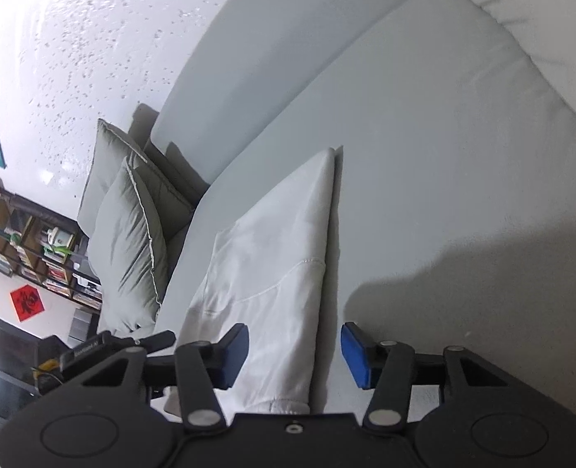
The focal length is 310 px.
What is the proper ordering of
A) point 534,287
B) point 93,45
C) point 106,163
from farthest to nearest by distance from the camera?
point 106,163, point 93,45, point 534,287

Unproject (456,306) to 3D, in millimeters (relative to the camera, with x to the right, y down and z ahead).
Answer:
(82, 34, 130)

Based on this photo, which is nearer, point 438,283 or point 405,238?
point 438,283

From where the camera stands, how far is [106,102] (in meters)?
0.850

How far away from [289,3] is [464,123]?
43.7 centimetres

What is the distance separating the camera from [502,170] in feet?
0.459

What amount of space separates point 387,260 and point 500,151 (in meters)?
0.101

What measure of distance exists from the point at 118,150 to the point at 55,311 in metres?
2.978

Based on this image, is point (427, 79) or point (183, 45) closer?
point (427, 79)

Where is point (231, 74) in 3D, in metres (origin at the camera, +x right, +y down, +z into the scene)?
(-0.121, -0.343, 0.586)

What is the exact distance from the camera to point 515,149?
13.7cm

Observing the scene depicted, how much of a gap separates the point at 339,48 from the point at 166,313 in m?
0.631

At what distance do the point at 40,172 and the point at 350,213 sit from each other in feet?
5.574

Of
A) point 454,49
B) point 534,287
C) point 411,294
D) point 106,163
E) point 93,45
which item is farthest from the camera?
point 106,163

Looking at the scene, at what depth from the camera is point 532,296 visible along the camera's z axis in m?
0.099

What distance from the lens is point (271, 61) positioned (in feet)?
1.744

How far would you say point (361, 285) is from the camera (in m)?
0.192

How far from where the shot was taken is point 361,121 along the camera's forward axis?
1.010 feet

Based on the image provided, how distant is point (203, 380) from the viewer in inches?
2.75

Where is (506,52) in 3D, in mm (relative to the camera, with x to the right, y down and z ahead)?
(182, -160, 175)

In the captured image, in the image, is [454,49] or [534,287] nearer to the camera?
[534,287]

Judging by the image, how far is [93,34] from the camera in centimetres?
62.6

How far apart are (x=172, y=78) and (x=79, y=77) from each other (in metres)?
0.377
